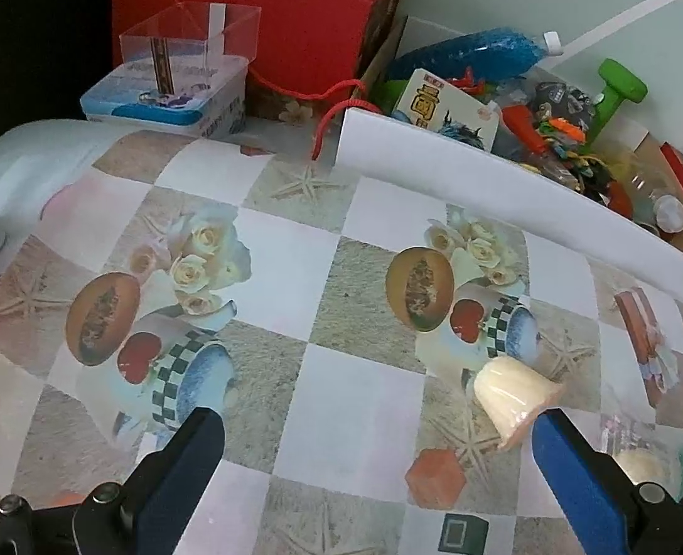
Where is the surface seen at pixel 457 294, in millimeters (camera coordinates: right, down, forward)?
(66, 9, 214)

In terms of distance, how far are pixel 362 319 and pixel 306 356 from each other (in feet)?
0.116

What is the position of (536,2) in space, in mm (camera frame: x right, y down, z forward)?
(240, -367, 362)

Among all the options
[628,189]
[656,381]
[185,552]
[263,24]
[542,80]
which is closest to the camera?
[185,552]

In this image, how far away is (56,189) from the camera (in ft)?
0.715

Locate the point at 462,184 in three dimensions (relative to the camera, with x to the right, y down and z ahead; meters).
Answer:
(0.086, -0.068, 0.263)

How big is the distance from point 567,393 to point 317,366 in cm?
14.8

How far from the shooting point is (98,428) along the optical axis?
144 millimetres

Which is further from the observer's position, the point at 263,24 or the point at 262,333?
the point at 263,24

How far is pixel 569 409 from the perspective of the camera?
0.188 meters

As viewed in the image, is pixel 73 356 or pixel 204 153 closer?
pixel 73 356

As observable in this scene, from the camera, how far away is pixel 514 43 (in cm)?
35.5

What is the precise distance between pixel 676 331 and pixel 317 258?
301 mm

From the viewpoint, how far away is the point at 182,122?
0.280 m

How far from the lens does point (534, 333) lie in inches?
8.26

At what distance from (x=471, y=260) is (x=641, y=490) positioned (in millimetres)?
182

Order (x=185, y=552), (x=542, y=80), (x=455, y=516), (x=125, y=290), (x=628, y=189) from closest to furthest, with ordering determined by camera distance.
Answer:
1. (x=185, y=552)
2. (x=455, y=516)
3. (x=125, y=290)
4. (x=628, y=189)
5. (x=542, y=80)

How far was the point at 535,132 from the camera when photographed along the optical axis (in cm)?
35.7

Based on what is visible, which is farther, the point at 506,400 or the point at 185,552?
the point at 506,400

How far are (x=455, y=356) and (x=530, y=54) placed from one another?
0.384m

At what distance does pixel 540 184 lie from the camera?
25.0 centimetres

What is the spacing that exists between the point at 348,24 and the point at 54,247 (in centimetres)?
29.1

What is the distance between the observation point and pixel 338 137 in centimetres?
29.1
